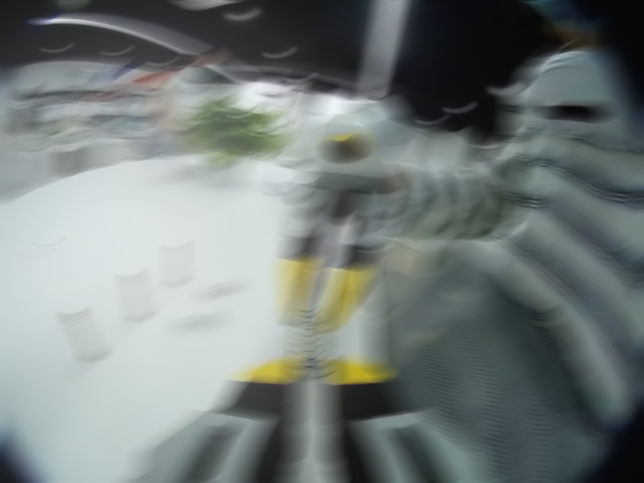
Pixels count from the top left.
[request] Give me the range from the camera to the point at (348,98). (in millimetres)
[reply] 5109
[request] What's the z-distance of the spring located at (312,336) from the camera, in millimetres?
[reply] 132
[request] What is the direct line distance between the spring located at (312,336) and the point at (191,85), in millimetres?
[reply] 1714
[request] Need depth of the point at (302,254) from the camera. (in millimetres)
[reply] 170
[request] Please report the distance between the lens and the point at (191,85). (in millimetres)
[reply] 1077
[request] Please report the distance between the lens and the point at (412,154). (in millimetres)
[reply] 5022
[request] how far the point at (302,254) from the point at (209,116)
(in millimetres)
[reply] 728
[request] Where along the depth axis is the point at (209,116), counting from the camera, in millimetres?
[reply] 620
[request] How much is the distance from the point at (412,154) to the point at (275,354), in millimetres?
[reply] 5805
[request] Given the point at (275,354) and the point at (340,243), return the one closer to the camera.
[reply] point at (275,354)
